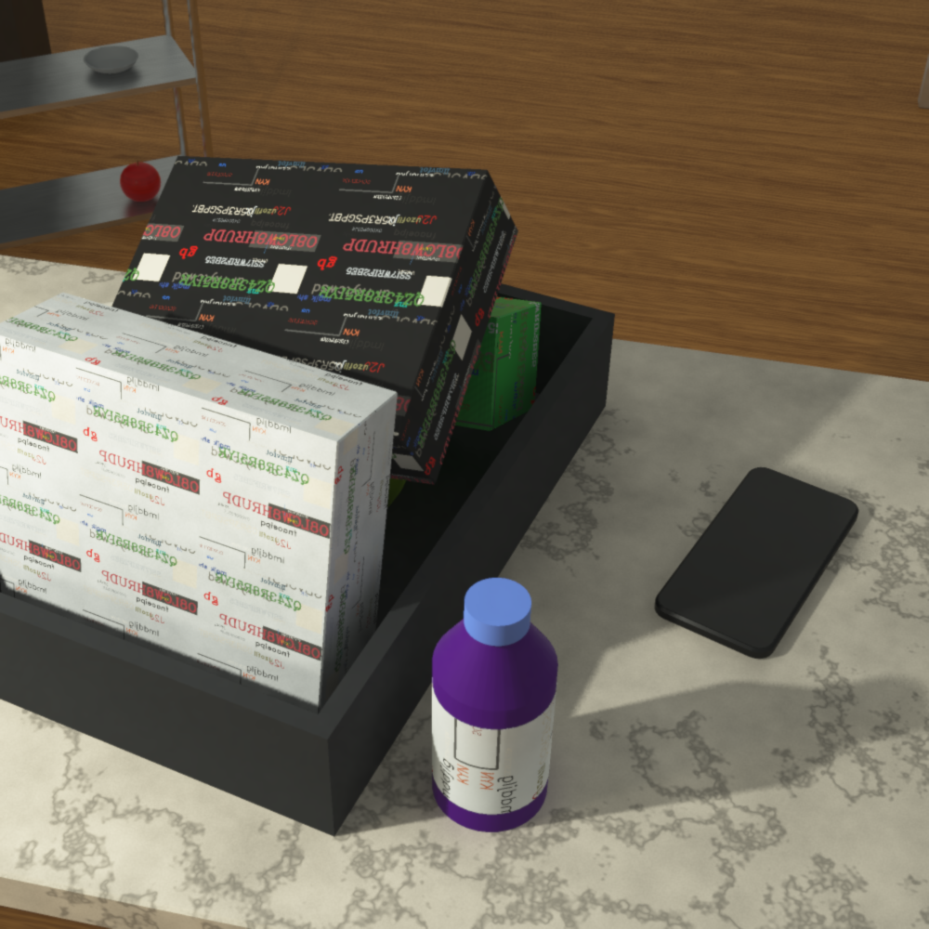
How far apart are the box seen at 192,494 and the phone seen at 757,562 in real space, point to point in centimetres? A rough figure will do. approx. 34cm
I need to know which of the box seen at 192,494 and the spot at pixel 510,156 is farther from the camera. the spot at pixel 510,156
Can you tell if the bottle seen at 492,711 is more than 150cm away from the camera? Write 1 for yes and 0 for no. 0
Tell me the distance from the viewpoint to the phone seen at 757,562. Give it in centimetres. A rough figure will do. approx. 85cm
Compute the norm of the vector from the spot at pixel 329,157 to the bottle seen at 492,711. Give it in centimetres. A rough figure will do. approx. 211cm
